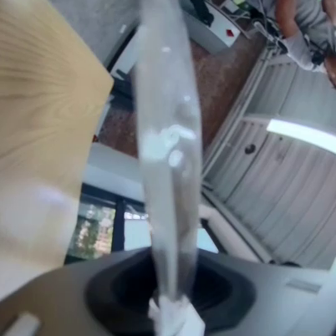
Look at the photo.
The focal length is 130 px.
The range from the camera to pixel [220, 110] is 2.55m.
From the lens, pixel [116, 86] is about 1.70m away.
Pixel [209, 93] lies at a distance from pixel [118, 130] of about 1.93m.
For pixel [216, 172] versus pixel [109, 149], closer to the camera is pixel [109, 149].
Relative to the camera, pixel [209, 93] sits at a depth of 2.35m.
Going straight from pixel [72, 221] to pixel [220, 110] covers 3.01m.
